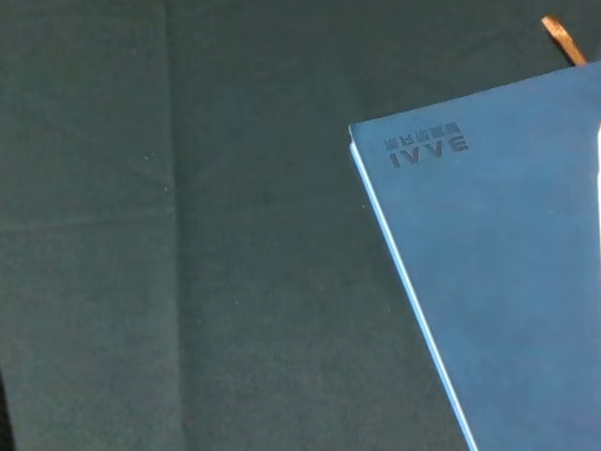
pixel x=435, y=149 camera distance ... 42.8 cm
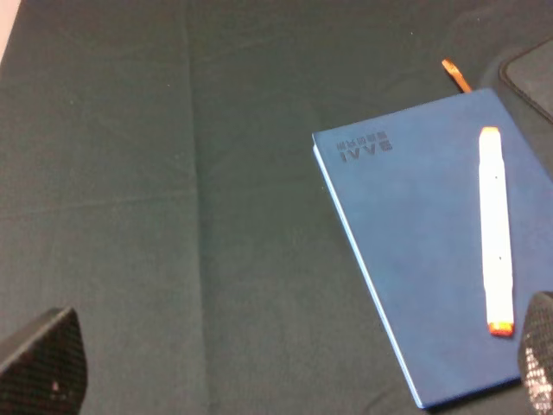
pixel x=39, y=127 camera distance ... 49.7 cm
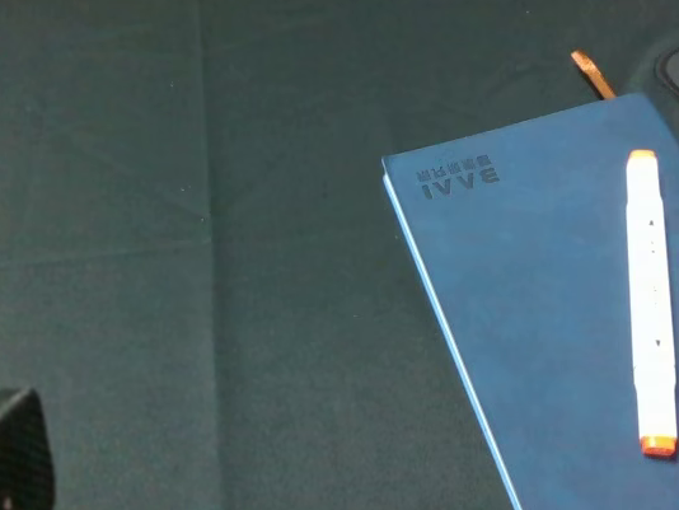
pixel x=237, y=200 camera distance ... 45.4 cm
